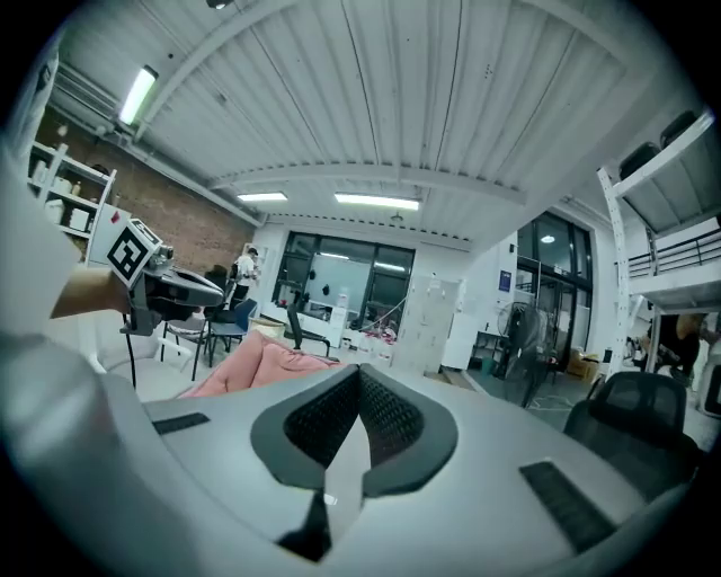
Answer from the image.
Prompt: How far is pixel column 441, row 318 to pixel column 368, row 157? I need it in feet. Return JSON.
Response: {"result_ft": 9.2}

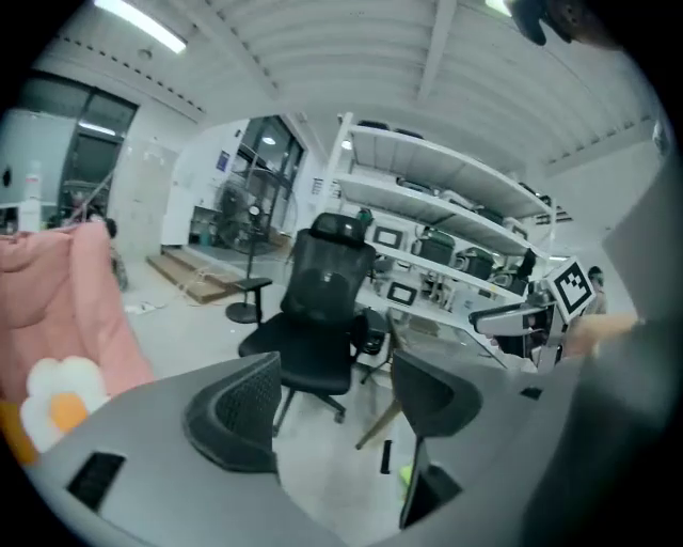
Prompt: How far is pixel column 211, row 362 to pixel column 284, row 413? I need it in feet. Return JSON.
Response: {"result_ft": 2.0}

